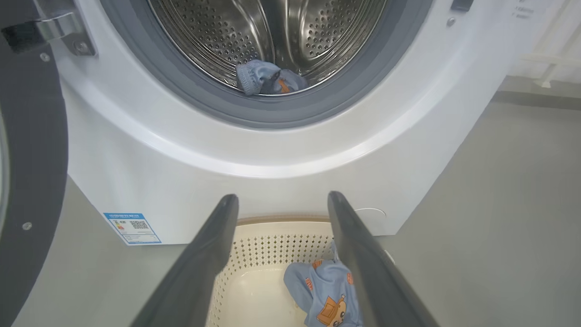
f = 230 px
1. At what distance from the camera does the spot at pixel (48, 146) appear in inches? Format: JSON
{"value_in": 8}
2. Tell me how far into the scene the spot at pixel (101, 5) sits, measured from the camera. Give it in inches. Format: JSON
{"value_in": 9}
3. How far is the spot at pixel (467, 167) from me, looking through this camera in inches? Format: JSON
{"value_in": 31}
